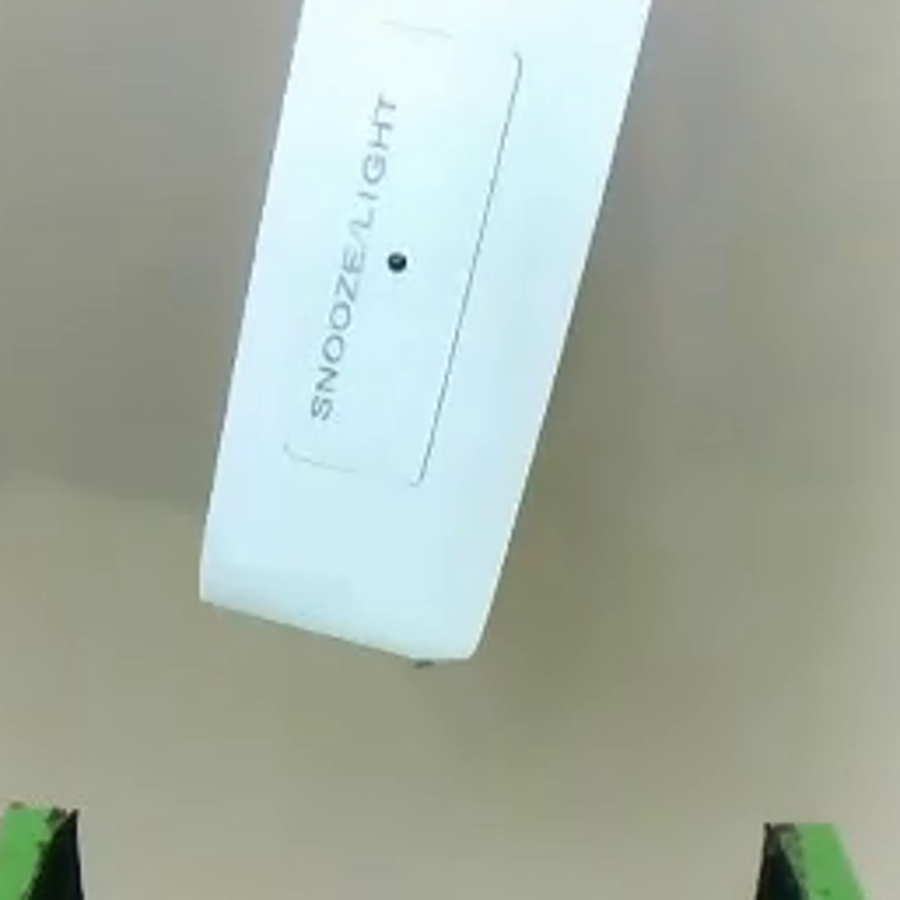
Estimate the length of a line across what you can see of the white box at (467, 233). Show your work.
True size: about 4.7 cm
Edge pixels: (266, 188), (587, 260)
Size in the image = sqrt((587 - 266)^2 + (260 - 188)^2) = 329 px
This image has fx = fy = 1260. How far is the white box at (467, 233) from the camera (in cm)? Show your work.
Distance from the camera = focal length * true size / size in the image = 1260 * 4.7 / 329 = 18.0 cm
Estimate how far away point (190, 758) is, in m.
0.29
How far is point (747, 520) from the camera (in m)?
0.26
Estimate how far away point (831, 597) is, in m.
0.27
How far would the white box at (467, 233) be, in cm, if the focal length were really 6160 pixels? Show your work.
Distance from the camera = focal length * true size / size in the image = 6160 * 4.7 / 329 = 88.0 cm
